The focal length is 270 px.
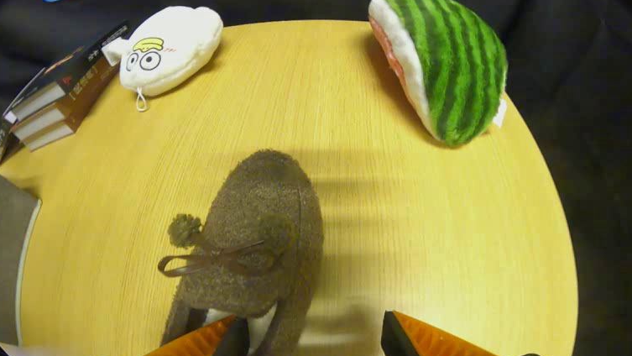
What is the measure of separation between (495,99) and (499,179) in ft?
0.32

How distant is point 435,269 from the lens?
0.633ft

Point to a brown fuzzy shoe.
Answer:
(261, 233)

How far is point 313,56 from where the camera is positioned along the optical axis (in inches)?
15.84

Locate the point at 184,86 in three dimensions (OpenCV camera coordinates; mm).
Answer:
(-203, -169, 376)

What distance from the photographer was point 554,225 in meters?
0.21

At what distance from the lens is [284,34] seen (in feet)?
1.52

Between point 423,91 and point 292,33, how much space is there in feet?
1.17

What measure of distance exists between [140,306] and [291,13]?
758mm

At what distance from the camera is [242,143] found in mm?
290

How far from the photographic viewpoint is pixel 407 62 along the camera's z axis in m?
0.23

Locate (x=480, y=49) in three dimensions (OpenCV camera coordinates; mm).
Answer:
(153, -147, 200)

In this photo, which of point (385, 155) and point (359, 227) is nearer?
point (359, 227)

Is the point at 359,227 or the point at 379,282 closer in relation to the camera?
the point at 379,282

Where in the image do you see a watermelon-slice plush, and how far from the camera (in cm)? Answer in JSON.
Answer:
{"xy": [446, 65], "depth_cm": 21.2}

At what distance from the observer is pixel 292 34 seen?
0.46 m

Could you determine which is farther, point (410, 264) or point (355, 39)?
point (355, 39)

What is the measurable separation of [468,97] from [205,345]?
0.950 ft

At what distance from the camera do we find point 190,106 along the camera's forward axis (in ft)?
1.12

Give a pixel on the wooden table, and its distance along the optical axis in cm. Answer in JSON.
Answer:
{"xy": [429, 233], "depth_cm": 21.3}
